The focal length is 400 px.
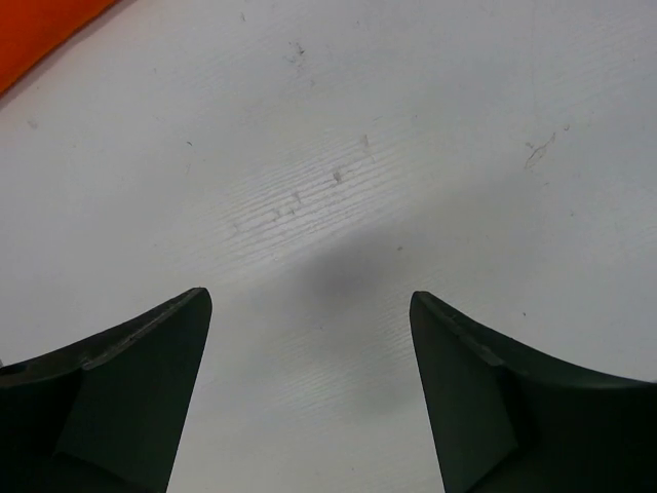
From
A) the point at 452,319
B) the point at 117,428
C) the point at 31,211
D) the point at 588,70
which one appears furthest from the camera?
the point at 31,211

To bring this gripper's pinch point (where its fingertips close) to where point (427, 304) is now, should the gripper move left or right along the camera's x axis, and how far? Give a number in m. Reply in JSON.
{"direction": "right", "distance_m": 0.039}

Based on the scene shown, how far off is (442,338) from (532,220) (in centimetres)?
18.4

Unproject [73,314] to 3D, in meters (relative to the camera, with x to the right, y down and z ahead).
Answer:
(-0.179, 0.044, 0.284)

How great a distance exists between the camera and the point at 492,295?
264 millimetres

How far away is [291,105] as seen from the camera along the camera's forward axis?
10.44 inches

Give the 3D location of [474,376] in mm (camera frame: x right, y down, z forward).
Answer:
(34, 28, 91)

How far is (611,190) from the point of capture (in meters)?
0.255

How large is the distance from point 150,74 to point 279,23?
0.309ft

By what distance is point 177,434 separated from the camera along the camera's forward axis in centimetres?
12.0

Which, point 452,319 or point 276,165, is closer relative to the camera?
point 452,319

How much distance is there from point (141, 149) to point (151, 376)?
216mm

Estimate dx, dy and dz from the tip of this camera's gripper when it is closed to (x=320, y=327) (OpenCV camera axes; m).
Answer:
(0.003, 0.033, 0.123)

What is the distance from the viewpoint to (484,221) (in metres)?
0.261

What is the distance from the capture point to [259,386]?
0.913ft

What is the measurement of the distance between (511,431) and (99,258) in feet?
0.932

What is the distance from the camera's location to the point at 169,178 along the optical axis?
273mm

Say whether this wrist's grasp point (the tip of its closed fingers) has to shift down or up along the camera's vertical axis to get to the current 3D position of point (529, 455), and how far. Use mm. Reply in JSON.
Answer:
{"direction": "down", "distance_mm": 18}

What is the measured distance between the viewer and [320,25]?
10.27 inches

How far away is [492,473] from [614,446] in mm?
36

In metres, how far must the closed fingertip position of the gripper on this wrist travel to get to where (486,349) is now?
0.073

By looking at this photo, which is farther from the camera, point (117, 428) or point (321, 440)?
point (321, 440)

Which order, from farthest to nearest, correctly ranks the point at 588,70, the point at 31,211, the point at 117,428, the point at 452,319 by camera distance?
the point at 31,211 → the point at 588,70 → the point at 452,319 → the point at 117,428

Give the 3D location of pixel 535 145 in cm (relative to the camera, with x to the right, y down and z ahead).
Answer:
(13.6, -6.9, 25.6)

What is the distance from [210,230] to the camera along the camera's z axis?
0.898ft

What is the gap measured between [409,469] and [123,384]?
24.7 cm

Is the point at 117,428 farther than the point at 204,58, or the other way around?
the point at 204,58
